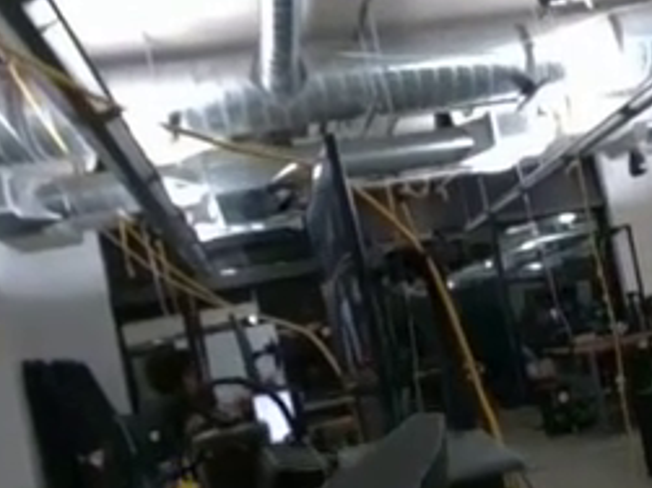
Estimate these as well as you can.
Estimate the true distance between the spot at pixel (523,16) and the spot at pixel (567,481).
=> 9.3 feet
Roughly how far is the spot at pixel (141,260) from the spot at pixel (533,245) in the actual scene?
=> 8.8 feet
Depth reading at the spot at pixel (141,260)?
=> 20.0 feet
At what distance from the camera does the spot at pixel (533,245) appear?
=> 19.1 feet
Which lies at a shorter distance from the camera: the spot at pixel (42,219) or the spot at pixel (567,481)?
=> The spot at pixel (567,481)
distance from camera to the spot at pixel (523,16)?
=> 16.6 feet
